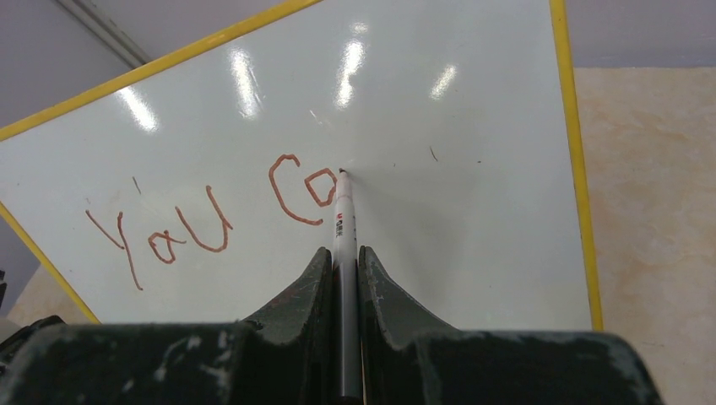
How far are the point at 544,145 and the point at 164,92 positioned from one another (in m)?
0.201

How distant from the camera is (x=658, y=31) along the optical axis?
1.139 ft

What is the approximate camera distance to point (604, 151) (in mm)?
343

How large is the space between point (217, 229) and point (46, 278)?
47.6 cm

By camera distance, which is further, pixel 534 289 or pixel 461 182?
pixel 534 289

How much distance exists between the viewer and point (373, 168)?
0.201m

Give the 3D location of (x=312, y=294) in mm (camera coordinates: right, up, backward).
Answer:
(-12, -23, -93)

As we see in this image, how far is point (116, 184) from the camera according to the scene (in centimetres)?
22.1

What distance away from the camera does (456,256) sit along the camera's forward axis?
220 millimetres

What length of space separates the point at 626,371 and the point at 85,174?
0.269 meters

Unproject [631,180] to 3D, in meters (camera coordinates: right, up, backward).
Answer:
(0.245, 0.022, -0.323)

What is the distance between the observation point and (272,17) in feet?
0.566

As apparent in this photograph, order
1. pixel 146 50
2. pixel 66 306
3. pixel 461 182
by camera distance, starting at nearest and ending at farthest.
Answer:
1. pixel 461 182
2. pixel 66 306
3. pixel 146 50

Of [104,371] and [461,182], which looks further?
[461,182]

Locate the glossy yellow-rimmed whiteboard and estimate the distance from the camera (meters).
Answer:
(473, 212), 0.206 meters

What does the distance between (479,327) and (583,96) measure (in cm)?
27.9

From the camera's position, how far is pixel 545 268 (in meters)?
0.218

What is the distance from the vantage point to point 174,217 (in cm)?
22.8

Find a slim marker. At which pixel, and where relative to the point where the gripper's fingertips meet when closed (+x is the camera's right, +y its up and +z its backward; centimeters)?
(342, 220), offset (-0.3, 1.4, -0.4)
